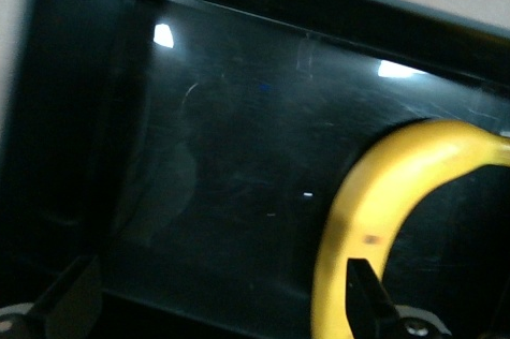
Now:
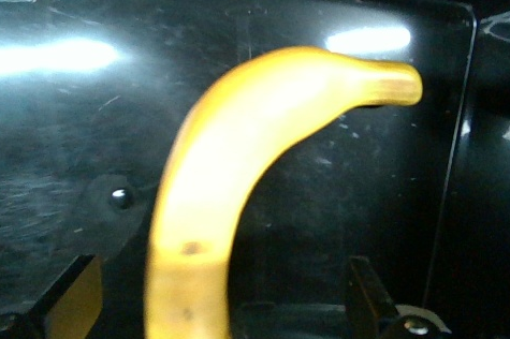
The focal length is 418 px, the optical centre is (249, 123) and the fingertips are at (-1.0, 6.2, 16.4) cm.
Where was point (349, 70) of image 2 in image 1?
[487, 142]
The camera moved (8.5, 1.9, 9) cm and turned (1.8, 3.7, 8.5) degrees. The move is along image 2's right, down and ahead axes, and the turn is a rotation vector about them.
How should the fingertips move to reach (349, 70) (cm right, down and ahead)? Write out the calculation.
In image 1: (487, 142)
Lens distortion: small
With the camera's turn undone = (487, 142) rotated by (-1.8, -3.7, -8.5) degrees = (454, 122)
Shift in x = 454 − 349 = 105 px
Pixels from centre = 454 − 249 = 205 px
Depth = (focal length × move right − pixels from centre × move ahead) ÷ shift = (418 × 8.5 − 205 × 9) ÷ 105 = (3553 − 1845) ÷ 105 = 1708 ÷ 105 = 16.3 cm
Right of the camera = (x − centre x) × depth ÷ focal length = (349 − 249) × 16.3 ÷ 418 = 3.9 cm
Down from the camera = (y − centre y) × depth ÷ focal length = (70 − 123) × 16.3 ÷ 418 = -2.1 cm
From the fingertips = (right, down, depth) − fingertips = (3.9, -2.1, 16.3) − (-1.0, 6.2, 16.4) = (4.9, -8.3, -0.1) cm
Would the fingertips close on that exact spot? no
